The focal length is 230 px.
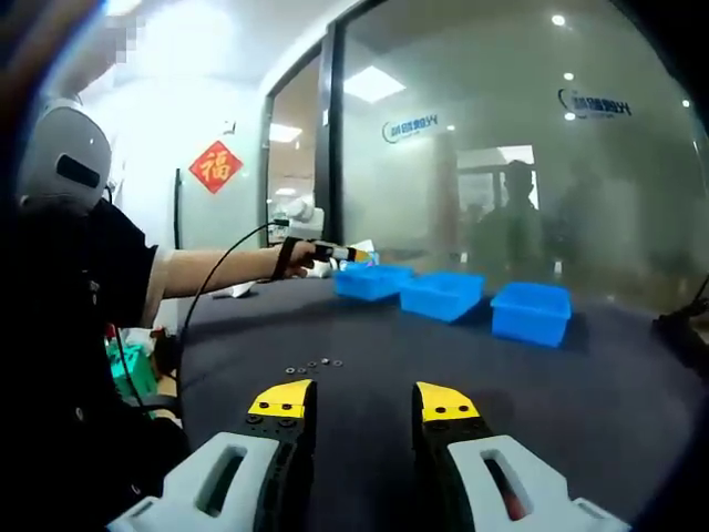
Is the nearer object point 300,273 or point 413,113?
point 300,273

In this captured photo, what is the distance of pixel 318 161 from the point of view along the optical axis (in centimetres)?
101.9

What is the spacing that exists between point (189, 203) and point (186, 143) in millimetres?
503

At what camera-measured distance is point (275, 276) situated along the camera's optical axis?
40.5 centimetres

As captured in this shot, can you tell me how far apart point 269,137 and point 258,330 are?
1.910 m

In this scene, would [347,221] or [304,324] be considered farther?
[347,221]

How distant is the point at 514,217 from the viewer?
52.7 cm

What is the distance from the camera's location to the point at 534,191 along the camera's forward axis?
46.9 centimetres

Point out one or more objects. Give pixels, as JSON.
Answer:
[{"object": "dark table", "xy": [577, 367]}]

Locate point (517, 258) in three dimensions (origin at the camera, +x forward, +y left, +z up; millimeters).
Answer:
(540, -413, 39)

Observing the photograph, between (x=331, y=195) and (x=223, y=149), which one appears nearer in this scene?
(x=331, y=195)

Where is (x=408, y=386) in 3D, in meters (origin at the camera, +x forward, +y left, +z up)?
(0.208, -0.042, -0.111)

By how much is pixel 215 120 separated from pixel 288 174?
87.1 centimetres

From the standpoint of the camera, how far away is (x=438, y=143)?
645 millimetres

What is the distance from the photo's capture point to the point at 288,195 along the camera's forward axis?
5.157ft

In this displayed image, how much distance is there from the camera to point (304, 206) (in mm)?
412

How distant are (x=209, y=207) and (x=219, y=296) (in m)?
1.325

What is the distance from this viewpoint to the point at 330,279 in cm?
74.4
